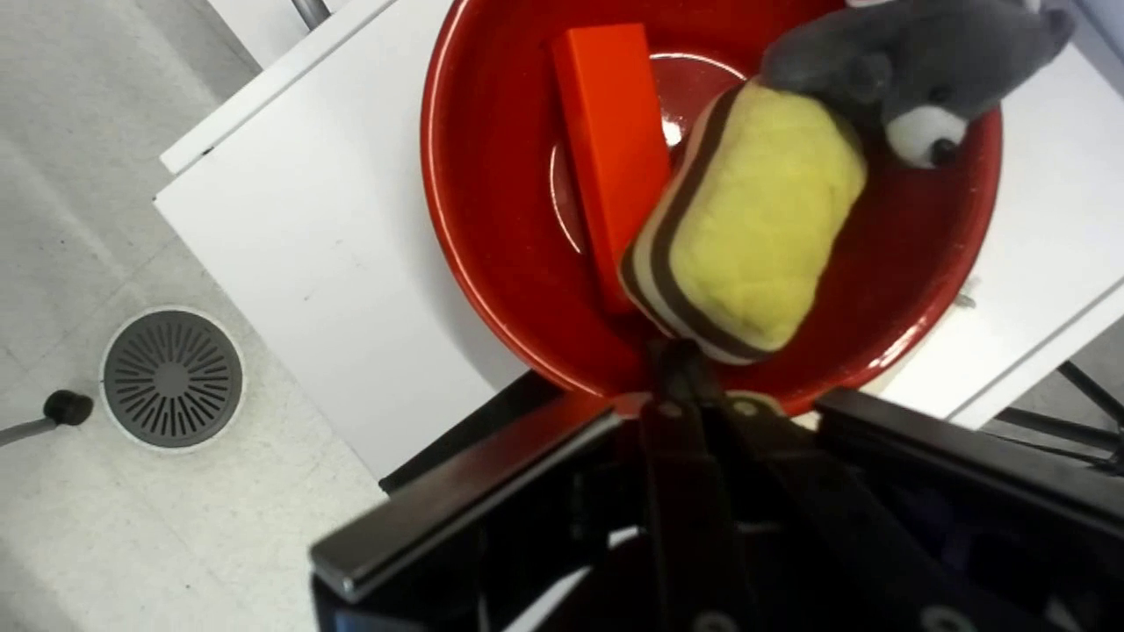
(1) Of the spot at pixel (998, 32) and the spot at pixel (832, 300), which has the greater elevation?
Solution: spot at pixel (998, 32)
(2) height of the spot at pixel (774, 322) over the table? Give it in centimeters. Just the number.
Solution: 6.5
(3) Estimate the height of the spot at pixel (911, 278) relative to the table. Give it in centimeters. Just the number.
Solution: 4.8
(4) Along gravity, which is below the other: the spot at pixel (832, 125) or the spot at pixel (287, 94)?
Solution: spot at pixel (287, 94)
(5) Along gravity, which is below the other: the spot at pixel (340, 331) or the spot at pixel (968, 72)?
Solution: spot at pixel (340, 331)
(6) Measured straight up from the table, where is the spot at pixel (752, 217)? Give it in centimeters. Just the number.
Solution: 6.3
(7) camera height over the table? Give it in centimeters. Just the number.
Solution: 23.6
